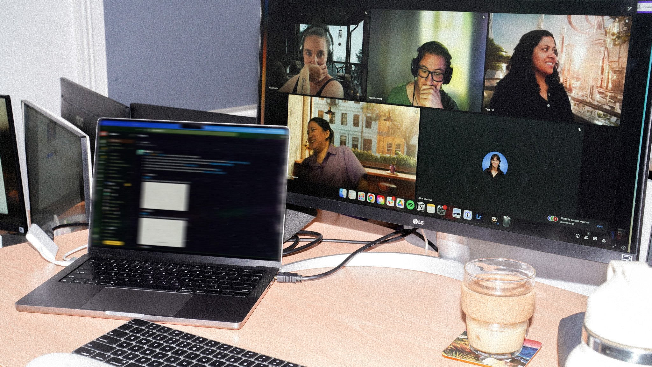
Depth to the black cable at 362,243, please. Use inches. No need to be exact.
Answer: Approximately 55 in.
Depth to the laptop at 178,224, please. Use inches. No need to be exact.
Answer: Approximately 49 in.
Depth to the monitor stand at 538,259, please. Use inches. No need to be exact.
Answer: Approximately 49 in.
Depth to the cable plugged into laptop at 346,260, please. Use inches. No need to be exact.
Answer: Approximately 50 in.
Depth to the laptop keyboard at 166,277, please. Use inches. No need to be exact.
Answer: Approximately 47 in.
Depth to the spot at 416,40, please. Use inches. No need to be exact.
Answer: Approximately 46 in.
